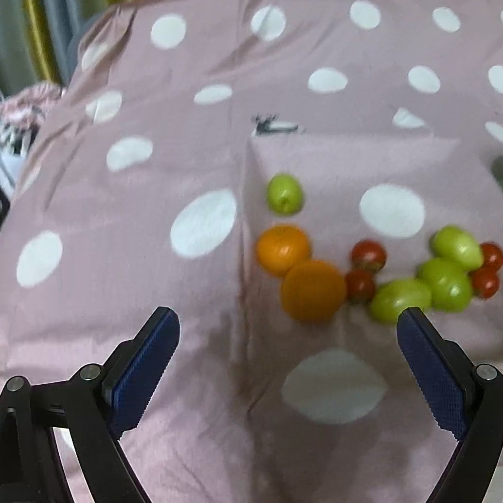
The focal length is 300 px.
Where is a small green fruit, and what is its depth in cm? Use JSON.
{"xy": [285, 191], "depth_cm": 27.2}
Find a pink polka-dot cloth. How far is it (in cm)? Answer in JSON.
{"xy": [390, 99], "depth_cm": 45.8}
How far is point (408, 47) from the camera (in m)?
0.50
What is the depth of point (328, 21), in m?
0.48
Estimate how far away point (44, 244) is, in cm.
25.0
